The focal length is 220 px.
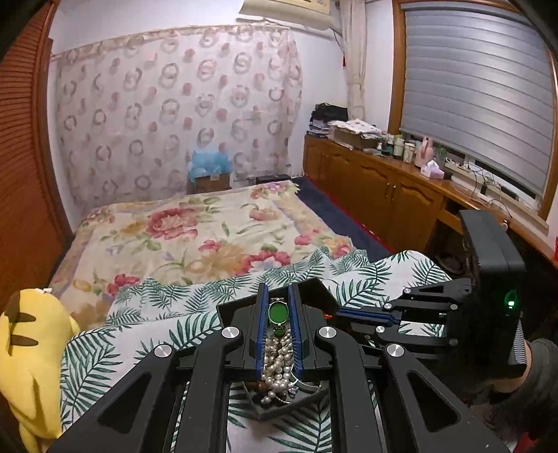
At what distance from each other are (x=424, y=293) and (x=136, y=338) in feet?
1.099

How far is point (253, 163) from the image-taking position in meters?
2.034

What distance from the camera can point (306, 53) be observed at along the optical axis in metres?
1.669

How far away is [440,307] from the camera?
0.456ft

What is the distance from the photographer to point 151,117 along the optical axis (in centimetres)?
144.1

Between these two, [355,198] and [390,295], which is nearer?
[390,295]

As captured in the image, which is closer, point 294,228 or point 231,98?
point 294,228

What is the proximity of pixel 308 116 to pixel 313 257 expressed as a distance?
6.040ft

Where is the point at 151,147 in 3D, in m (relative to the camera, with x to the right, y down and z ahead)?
(-1.080, -0.686, 1.560)

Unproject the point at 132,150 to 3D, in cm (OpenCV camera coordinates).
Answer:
(-123.7, -65.7, 148.6)

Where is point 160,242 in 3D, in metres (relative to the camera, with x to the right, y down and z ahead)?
(-0.512, 0.067, 0.849)

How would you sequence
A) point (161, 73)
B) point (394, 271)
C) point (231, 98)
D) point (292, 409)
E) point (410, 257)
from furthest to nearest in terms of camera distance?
point (231, 98), point (161, 73), point (410, 257), point (394, 271), point (292, 409)

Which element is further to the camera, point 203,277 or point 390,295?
point 203,277

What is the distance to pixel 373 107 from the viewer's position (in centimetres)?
173.5

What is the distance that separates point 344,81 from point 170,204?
2.103 m

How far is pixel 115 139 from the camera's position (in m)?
1.362

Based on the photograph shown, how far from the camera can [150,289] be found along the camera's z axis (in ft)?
1.820

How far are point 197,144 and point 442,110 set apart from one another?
208.3cm

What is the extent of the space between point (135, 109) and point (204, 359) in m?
1.996

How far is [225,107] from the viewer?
1.692 meters

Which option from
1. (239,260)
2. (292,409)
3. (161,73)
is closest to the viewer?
(292,409)

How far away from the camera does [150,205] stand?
111.2cm

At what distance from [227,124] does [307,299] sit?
1887 millimetres
